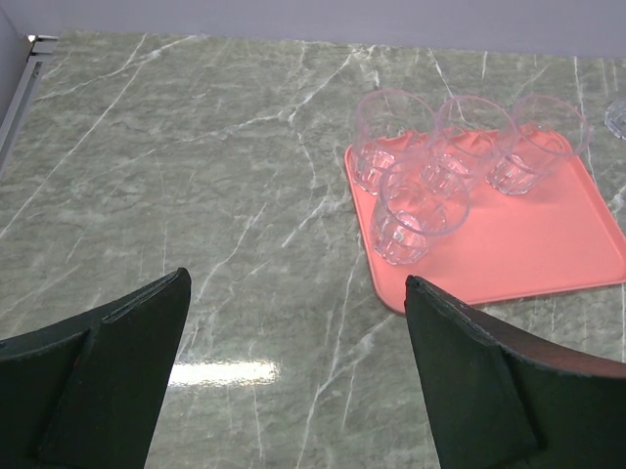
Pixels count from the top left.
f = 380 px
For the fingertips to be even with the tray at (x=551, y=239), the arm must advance 20.0 cm.
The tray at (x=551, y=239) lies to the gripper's right.
